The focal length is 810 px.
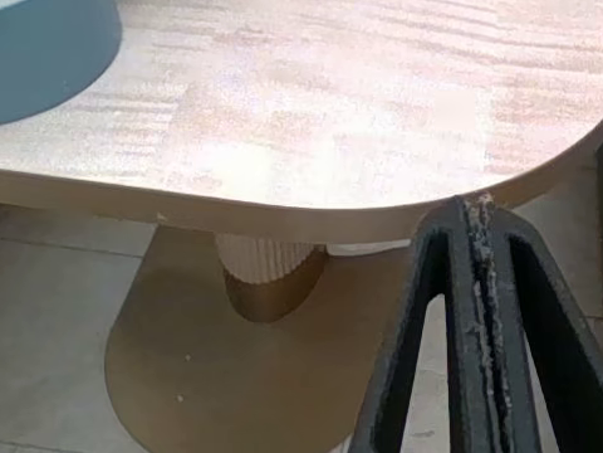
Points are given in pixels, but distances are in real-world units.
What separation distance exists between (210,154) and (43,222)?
108.2 centimetres

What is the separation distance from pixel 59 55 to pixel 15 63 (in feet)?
0.061

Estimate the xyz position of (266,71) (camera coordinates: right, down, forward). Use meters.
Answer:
(-0.015, -0.070, 0.378)

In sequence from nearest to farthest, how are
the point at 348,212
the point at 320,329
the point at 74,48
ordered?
the point at 348,212 < the point at 74,48 < the point at 320,329

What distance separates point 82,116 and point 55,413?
2.785ft

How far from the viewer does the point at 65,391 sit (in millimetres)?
1141

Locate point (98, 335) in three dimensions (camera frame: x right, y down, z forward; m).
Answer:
(-0.288, 0.156, 1.204)

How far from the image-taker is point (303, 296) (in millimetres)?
1205

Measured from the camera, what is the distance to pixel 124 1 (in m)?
0.414

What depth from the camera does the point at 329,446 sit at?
1.057 meters

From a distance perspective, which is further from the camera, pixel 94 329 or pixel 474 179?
pixel 94 329

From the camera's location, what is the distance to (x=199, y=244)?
128.9cm

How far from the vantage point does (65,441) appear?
3.586ft

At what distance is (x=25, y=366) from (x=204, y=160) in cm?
92.8

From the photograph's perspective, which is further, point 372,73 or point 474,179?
point 372,73

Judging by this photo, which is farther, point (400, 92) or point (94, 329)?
point (94, 329)

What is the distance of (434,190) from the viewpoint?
12.66 inches

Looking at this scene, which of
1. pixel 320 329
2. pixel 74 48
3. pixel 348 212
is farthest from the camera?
pixel 320 329

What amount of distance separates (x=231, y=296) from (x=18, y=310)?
314mm

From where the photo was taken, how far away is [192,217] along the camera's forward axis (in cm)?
33.2

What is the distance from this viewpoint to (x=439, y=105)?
35.7cm

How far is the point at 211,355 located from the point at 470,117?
2.808ft

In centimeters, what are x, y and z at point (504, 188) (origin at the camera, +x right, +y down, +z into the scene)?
(8.2, -1.6, 32.8)
